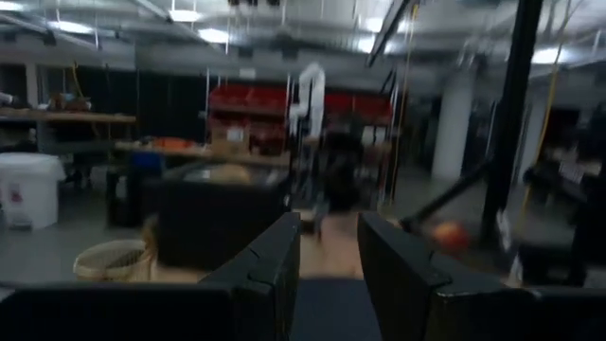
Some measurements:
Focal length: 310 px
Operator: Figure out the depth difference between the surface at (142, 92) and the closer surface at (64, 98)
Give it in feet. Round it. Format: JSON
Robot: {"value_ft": 3}
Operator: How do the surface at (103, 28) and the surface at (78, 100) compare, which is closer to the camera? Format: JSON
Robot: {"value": "surface at (78, 100)"}
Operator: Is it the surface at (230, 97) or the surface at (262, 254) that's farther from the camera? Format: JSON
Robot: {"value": "surface at (230, 97)"}
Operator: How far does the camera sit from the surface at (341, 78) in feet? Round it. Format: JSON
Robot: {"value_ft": 16}
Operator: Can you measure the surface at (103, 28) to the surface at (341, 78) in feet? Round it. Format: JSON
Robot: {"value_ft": 12}
